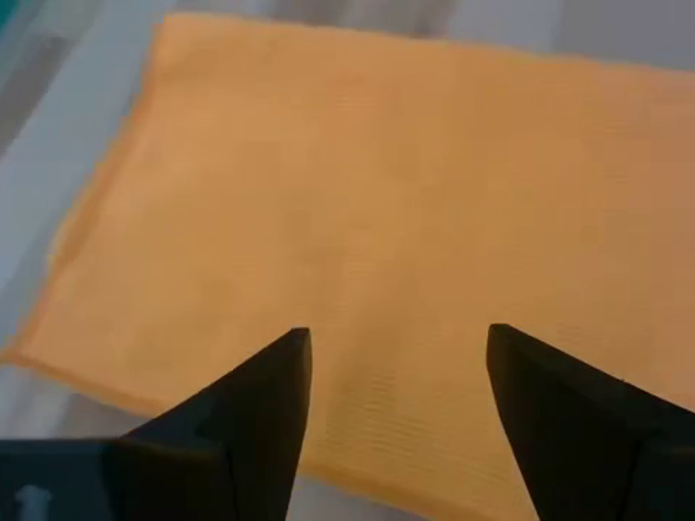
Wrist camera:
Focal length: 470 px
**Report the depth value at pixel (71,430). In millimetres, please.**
163 millimetres.

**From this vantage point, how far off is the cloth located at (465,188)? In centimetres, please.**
15.8 centimetres.

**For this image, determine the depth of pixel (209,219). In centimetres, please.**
17.3 centimetres.

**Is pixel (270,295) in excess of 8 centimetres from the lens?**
Yes.

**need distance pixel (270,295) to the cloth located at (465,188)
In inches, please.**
3.0 inches.

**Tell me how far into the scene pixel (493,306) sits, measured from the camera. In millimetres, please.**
143 millimetres.

